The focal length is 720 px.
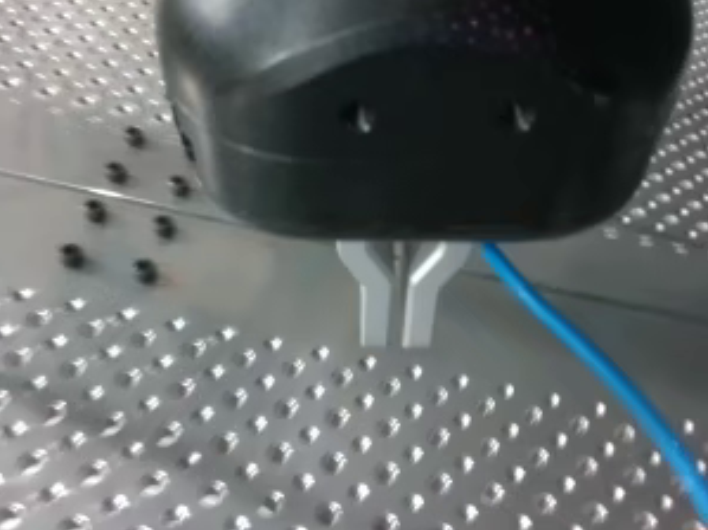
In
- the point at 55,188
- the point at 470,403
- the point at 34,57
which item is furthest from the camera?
the point at 34,57

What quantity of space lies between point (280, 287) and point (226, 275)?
0.080 ft

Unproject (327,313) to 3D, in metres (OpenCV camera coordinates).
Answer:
(-0.011, 0.021, 0.312)

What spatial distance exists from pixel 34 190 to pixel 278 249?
113mm

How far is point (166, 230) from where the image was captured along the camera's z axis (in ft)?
1.061

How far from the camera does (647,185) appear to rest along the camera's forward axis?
439 millimetres

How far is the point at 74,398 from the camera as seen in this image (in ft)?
0.843

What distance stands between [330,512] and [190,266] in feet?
0.413

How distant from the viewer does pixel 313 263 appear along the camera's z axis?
0.331 m

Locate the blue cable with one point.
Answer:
(593, 358)

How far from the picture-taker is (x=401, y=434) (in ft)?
0.905

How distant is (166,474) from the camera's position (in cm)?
24.4

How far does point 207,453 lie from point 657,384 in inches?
7.91

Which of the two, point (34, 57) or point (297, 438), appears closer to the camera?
point (297, 438)

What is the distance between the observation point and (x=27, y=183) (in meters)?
0.330

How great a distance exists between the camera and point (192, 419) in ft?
0.856

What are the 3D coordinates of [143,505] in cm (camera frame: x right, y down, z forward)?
(-6.9, 7.9, 23.5)

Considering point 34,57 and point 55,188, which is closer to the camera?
point 55,188
